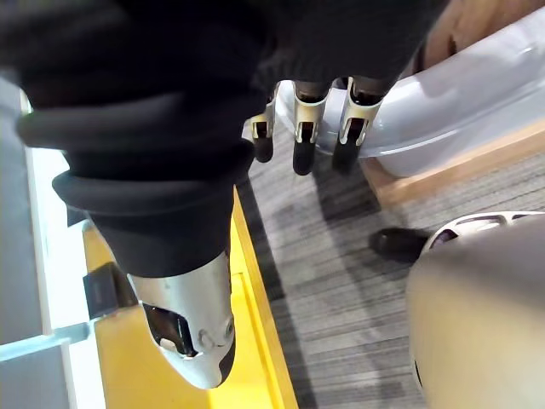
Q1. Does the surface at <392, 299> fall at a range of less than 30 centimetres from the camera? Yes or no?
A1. No

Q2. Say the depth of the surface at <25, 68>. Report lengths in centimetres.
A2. Approximately 4 centimetres

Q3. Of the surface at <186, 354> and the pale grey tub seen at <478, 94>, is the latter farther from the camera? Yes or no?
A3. Yes

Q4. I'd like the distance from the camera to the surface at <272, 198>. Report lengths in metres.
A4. Approximately 0.71 metres

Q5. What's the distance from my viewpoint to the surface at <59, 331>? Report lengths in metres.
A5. Approximately 0.83 metres

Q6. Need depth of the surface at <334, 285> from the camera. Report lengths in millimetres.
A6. Approximately 613 millimetres

